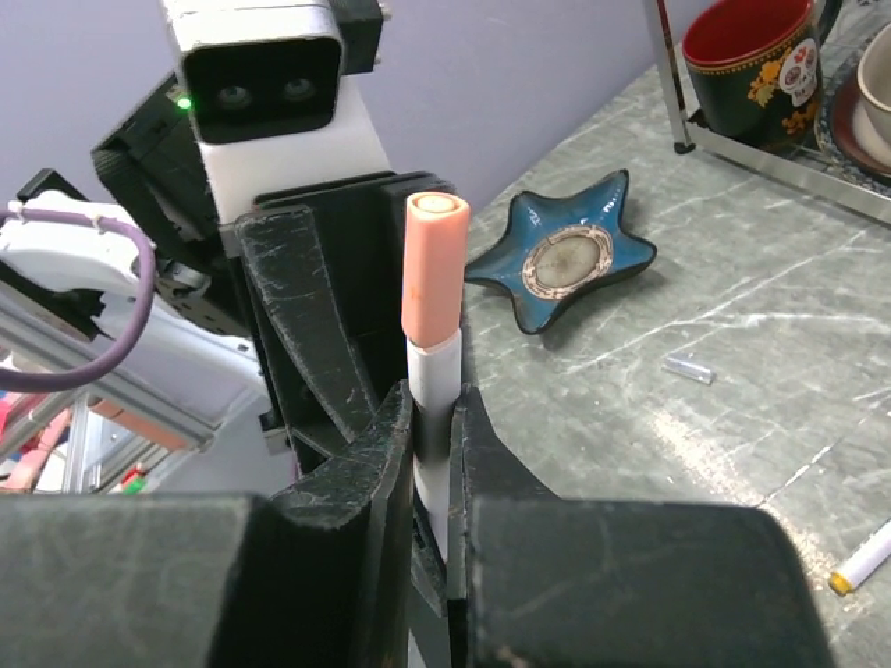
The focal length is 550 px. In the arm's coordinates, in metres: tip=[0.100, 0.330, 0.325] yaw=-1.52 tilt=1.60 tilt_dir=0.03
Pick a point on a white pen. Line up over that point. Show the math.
White pen: at (435, 397)
Spot straight below the gripper: (699, 641)
Gap right in the image ≈ 0.011 m (measured in the arm's xy plane; from this camera angle, the point appears left of the landing spot)
Gap up in the image ≈ -0.014 m (measured in the arm's xy plane; from this camera angle, the point appears above the landing spot)
Image right, in the arm's axes = (cos(yaw), sin(yaw)) = (cos(-1.52), sin(-1.52)) = (0.051, -0.999)
Image up, in the arm's axes = (-sin(yaw), cos(yaw)) = (0.999, 0.051)
Move = gap right × image right + gap up × image up = 0.011 × (0.051, -0.999) + (-0.014) × (0.999, 0.051) = (-0.013, -0.012) m
Target = tip + move = (0.100, 0.330) + (-0.013, -0.012) = (0.087, 0.318) m
Length of the move = √((-0.013)² + (-0.012)²) = 0.018 m
Lined up before the move (within 0.02 m)? 0.018 < 0.02, so yes
